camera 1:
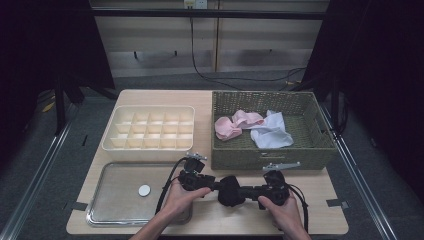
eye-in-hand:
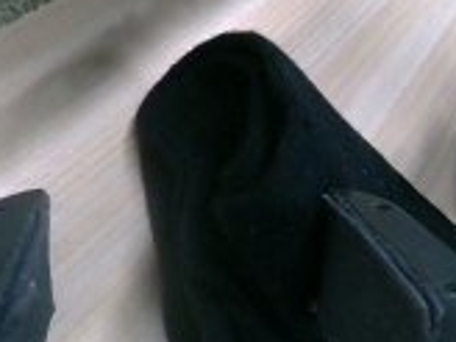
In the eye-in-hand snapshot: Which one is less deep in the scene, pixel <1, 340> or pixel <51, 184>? pixel <1, 340>
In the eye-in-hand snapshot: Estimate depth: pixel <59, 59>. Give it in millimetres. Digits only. 141
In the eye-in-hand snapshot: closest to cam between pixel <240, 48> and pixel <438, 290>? pixel <438, 290>
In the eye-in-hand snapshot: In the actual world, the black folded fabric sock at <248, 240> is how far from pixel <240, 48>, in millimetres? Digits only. 35
